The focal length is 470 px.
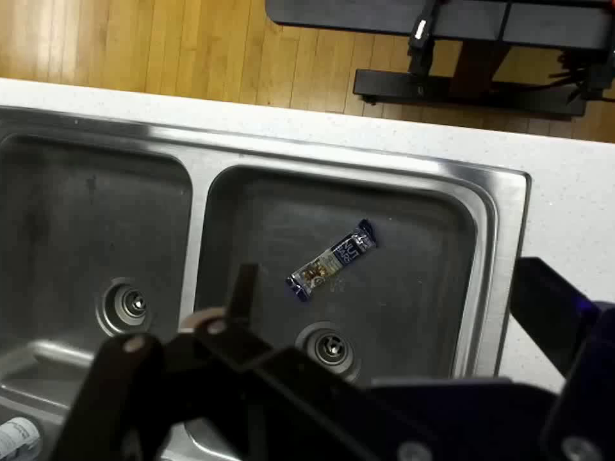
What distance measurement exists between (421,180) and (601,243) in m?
0.210

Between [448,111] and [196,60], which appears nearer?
[448,111]

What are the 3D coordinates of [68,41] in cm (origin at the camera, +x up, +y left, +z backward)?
(68.6, 86.5, -166.9)

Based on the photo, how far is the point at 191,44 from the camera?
5.105 feet

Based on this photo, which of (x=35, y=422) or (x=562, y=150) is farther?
(x=35, y=422)

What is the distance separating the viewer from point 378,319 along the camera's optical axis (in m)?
0.733

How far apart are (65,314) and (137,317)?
0.482ft

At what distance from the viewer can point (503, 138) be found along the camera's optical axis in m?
0.548

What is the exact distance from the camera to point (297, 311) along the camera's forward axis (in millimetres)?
766

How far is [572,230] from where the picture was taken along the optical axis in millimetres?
539

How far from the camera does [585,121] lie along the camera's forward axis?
50.71 inches

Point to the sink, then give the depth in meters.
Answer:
[509, 211], 0.551 meters

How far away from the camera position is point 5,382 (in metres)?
0.799

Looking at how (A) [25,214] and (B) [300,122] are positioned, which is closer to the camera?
(B) [300,122]

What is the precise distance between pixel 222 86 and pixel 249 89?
0.096 metres

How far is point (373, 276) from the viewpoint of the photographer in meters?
0.727

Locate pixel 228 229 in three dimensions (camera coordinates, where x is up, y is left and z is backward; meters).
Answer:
(0.002, 0.124, -0.729)

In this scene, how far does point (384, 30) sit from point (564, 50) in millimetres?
197
